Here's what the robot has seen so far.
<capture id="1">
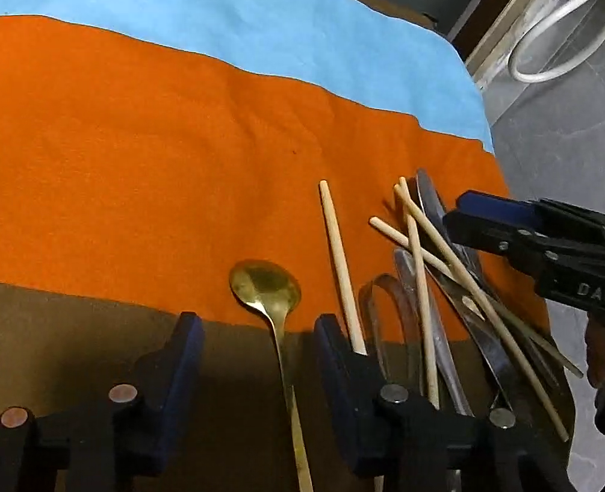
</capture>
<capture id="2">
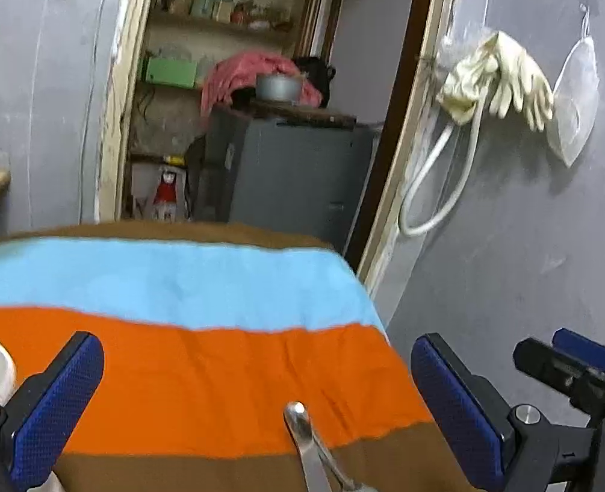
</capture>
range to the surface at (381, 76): 1294 mm
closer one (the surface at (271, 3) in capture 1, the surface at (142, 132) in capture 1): the surface at (142, 132) in capture 1
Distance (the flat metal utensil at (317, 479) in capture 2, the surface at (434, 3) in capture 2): 1016 mm
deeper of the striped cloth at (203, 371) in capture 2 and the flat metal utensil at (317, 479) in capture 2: the striped cloth
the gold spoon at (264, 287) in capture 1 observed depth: 142 mm
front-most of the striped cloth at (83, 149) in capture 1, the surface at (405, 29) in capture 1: the striped cloth at (83, 149) in capture 1
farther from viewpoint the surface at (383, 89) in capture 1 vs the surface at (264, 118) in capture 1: the surface at (383, 89) in capture 1
